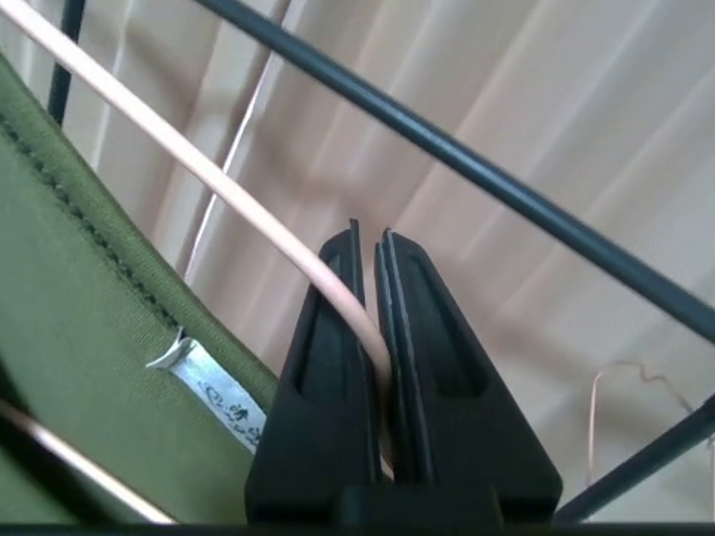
For this image, is the spot at (x=203, y=90) less than 98 cm away from the camera?
yep
Please tell me the depth of the spot at (x=571, y=176) as seen from the camera. Use centimetres. Just the number.
54.8
the depth at the spot at (x=699, y=273)? Use centimetres. Just the number.
56.6
